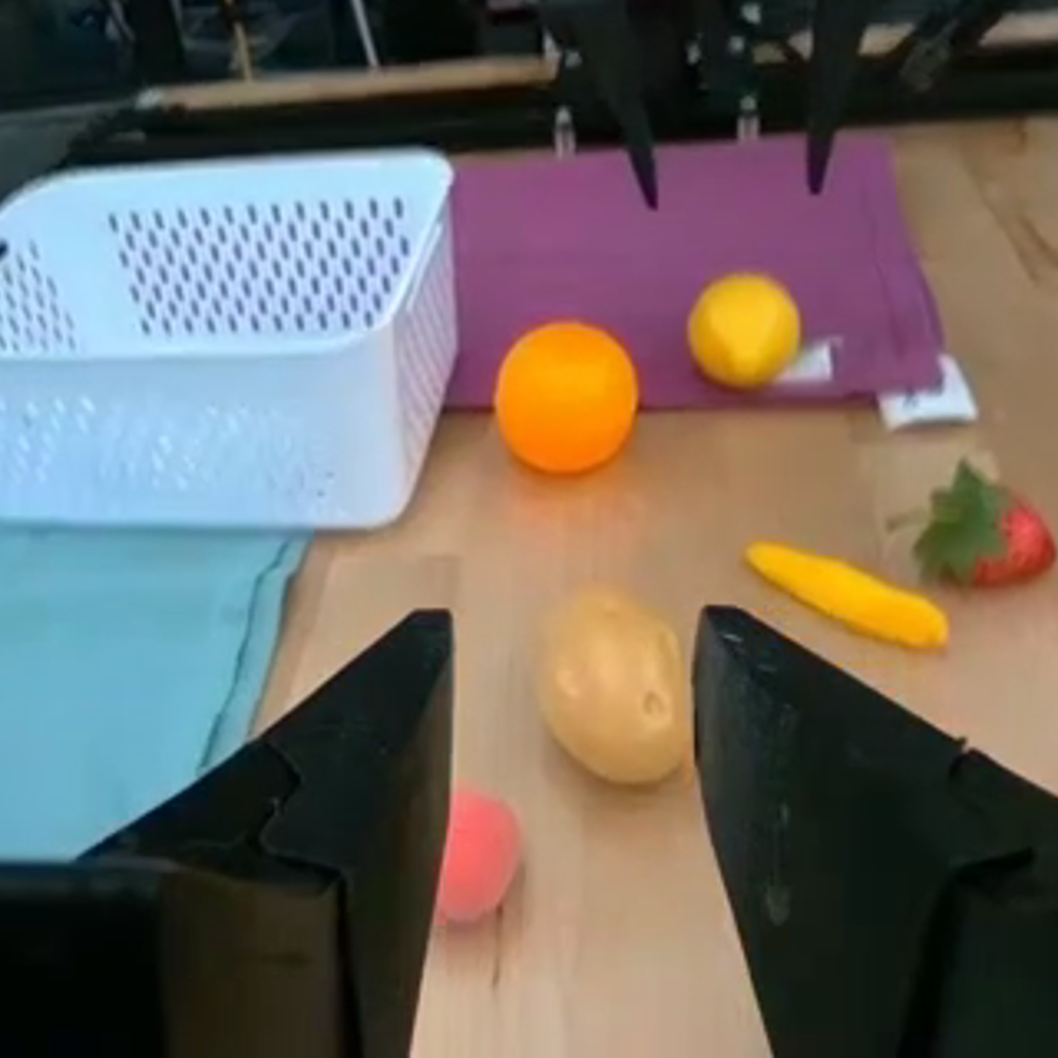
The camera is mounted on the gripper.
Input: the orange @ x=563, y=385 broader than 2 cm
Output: yes
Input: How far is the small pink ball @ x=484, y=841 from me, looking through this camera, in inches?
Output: I'd say 10.1 in.
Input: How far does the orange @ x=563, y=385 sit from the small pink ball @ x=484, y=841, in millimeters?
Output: About 172 mm apart.
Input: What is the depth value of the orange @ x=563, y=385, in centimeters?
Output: Close to 37.6 cm.
